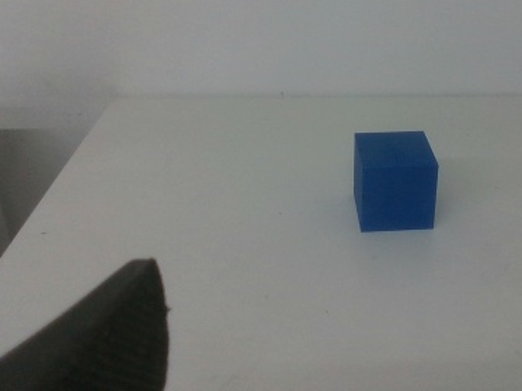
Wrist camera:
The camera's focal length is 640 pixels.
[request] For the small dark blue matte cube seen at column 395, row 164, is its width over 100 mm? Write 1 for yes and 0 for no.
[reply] 0
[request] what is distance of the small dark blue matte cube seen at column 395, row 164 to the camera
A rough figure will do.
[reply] Roughly 0.41 m.
